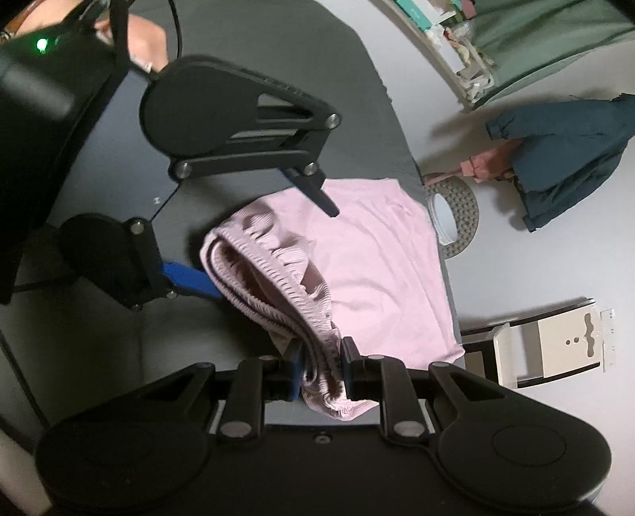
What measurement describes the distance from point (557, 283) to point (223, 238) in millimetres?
1628

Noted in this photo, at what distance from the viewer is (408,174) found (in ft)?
1.650

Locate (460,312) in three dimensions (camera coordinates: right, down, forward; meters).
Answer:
(0.788, 0.200, 1.562)

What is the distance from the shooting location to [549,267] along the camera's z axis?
120.8 cm

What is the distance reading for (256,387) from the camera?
0.252 ft

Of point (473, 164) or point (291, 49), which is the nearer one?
point (291, 49)

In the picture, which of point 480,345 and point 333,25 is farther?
point 480,345

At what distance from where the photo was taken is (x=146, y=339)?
0.504 feet

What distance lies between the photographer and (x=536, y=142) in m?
0.856

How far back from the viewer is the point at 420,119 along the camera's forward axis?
1.176 metres

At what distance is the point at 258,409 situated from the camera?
0.066 meters

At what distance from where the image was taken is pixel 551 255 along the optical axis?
1195 mm

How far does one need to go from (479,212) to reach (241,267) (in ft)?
5.316

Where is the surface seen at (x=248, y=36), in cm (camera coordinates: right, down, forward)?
(-10.1, -32.1, 28.9)

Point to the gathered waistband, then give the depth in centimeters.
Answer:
(277, 286), 14.6 centimeters

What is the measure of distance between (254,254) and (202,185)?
0.100m

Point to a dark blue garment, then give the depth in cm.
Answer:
(563, 151), 82.7 cm

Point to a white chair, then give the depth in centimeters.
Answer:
(547, 345), 115.0 centimeters

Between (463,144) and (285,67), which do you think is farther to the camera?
(463,144)

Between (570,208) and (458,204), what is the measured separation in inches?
25.76
